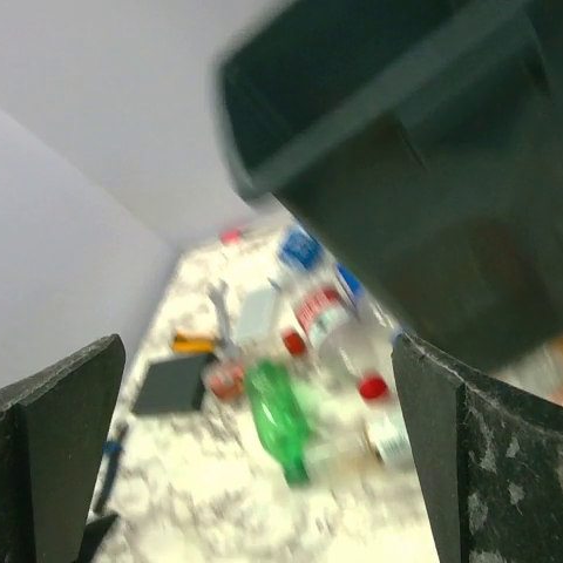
how far is the hand from the green bottle at the finger tips
Use cm.
=> 41.5 centimeters
